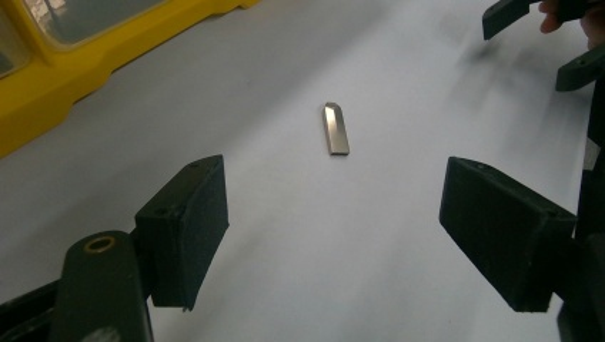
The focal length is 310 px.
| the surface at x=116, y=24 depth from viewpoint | 0.160 m. |
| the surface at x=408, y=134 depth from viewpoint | 0.222 m. |
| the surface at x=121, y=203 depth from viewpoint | 0.149 m. |
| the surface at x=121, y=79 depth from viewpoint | 0.177 m. |
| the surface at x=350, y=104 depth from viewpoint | 0.218 m. |
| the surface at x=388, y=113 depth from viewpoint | 0.225 m. |
